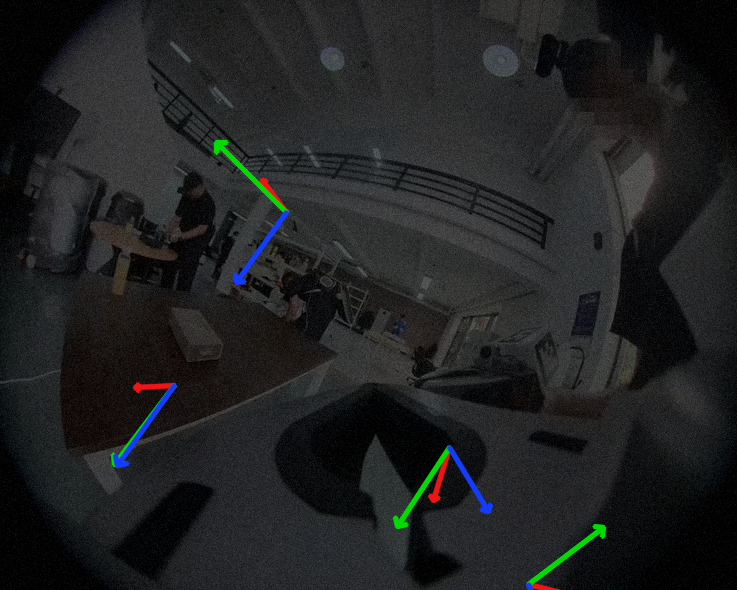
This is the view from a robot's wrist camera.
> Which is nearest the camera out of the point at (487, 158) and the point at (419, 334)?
the point at (487, 158)
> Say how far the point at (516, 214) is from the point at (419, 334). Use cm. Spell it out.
four hundred forty-five centimetres
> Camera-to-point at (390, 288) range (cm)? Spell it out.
five hundred eighty-five centimetres
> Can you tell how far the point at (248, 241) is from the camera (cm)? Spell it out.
three hundred six centimetres
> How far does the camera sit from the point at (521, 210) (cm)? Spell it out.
two hundred twenty centimetres
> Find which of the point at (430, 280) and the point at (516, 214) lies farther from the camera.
the point at (430, 280)
